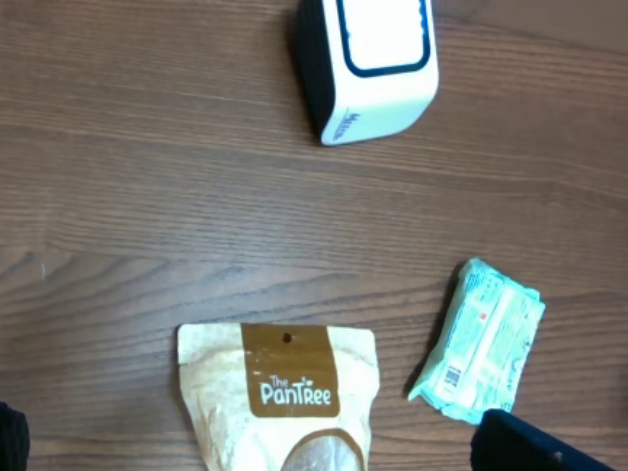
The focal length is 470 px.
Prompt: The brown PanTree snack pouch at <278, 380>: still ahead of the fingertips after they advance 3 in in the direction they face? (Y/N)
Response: Y

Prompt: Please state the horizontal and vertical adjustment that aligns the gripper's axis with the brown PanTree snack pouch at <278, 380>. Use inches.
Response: right by 0.8, down by 5.4

